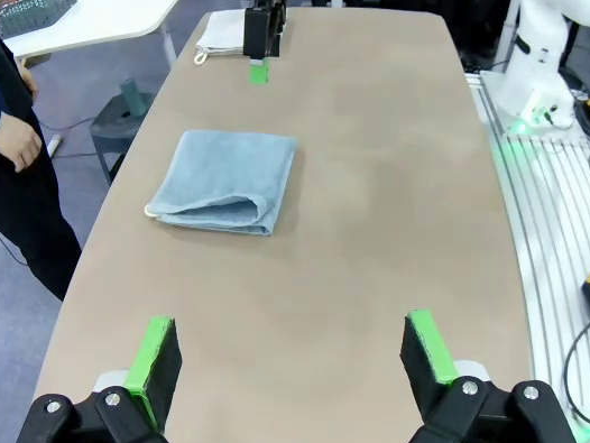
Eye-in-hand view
Input: Looking at this photo, what's the depth of point (5,351), in centimetres? Write numbers in words.
Output: One hundred thirty-three centimetres
Input: Quick check: how far is point (547,404) from the grey-blue towel at pixel (226,181), in centimetres? Write numbers in words.
Output: Fifty-five centimetres
Input: Where along the depth axis is the grey-blue towel at pixel (226,181), counting from the camera, in centimetres? Write numbers in words.
Output: Fifty-nine centimetres
Input: Does point (384,178) lie beyond 110 centimetres of the camera? Reply YES or NO.
Output: NO
